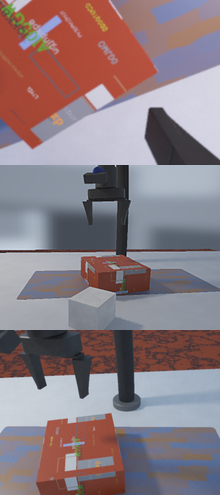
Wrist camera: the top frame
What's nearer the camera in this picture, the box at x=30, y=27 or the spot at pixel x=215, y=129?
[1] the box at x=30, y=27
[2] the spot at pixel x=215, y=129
1
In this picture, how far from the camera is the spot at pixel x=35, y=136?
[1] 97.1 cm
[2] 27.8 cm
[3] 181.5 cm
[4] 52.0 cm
2
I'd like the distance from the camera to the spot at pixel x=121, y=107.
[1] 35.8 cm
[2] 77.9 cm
1
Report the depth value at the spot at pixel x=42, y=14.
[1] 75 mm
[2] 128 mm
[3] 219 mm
3
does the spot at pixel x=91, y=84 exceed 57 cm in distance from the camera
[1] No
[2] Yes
1
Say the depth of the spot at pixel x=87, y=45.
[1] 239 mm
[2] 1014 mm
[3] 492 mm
1
